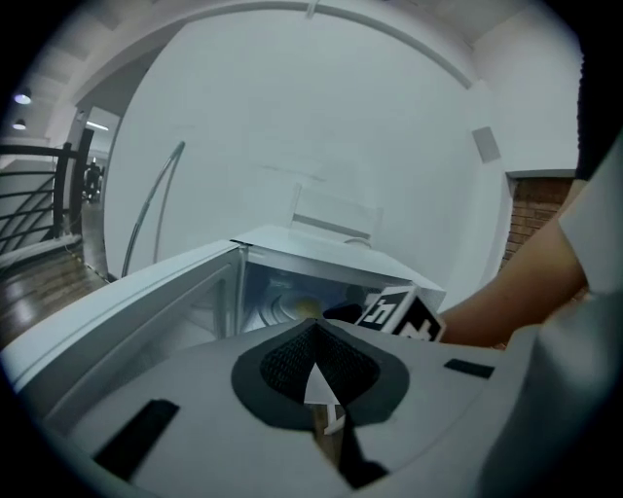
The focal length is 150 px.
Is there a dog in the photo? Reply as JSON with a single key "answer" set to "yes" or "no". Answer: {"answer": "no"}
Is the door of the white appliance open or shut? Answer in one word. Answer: Open
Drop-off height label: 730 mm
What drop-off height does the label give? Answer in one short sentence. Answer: The label gives a drop-off height of 730 mm.
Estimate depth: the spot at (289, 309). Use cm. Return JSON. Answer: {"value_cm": 39.1}
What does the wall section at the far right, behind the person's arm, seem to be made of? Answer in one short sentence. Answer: It seems to be made of brown brick.
